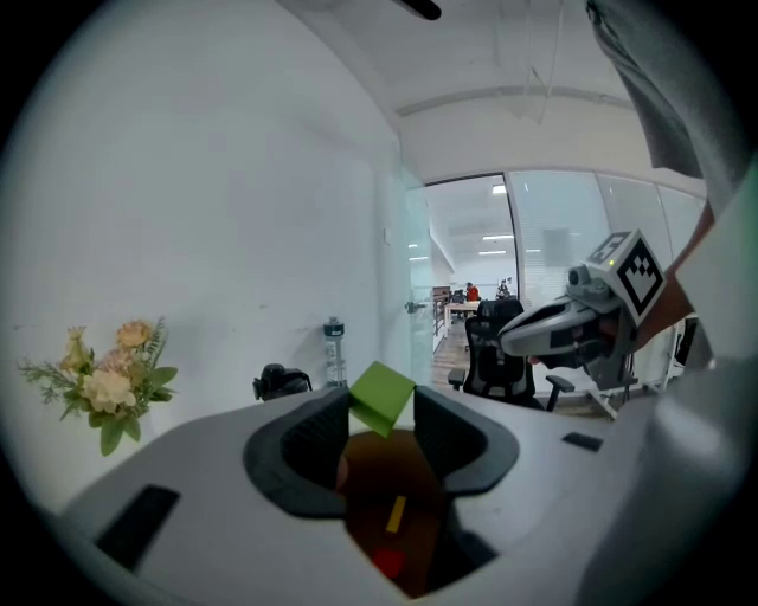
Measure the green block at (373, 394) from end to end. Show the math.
Actual size ≈ 3.2 cm
Opposite edges: (354, 383), (402, 411)
Size in the image = √((402 - 354)² + (411 - 383)²) = 56 px
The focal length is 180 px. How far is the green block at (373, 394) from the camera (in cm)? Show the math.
Depth = focal length × actual size / size in the image = 180 × 3.2 / 56 = 10.3 cm
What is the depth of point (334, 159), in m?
0.618
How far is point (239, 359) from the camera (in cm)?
34.4
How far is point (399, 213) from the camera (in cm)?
121.3
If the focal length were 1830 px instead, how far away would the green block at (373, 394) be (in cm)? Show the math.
Depth = focal length × actual size / size in the image = 1830 × 3.2 / 56 = 104.6 cm
